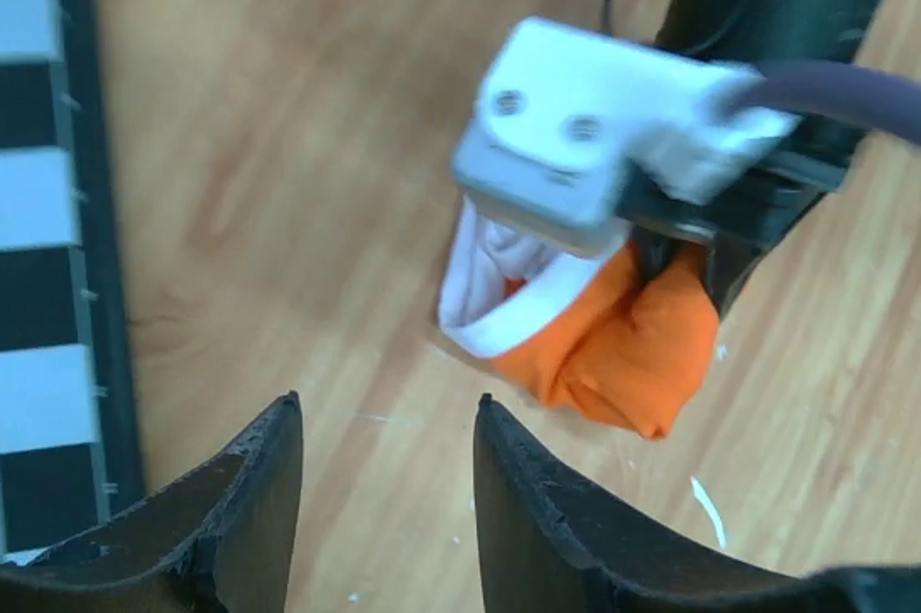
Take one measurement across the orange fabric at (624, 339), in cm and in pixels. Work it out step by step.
Real span ≈ 5.8 cm
Edge pixels: (583, 291), (681, 406)
Span in pixels = √((681 - 583)² + (406 - 291)²) = 151 px
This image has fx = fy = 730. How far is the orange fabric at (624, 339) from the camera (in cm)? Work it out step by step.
Distance = focal length · real span / span in pixels = 730 · 5.8 / 151 = 28.0 cm
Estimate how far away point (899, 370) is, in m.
0.346
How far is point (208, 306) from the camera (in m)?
0.295
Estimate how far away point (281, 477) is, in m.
0.111
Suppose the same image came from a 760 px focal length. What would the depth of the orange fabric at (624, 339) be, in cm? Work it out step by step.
Distance = focal length · real span / span in pixels = 760 · 5.8 / 151 = 29.2 cm
